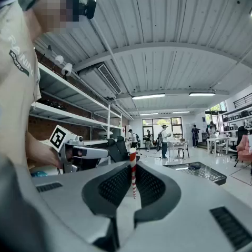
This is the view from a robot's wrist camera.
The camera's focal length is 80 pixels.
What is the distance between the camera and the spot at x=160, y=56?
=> 54.1 in
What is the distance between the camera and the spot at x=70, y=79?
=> 64.1 in
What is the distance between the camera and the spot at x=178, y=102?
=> 151.2 in
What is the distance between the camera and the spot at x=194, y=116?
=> 180.2 in
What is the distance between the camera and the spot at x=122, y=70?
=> 77.3 in
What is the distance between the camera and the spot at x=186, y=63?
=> 54.3 in
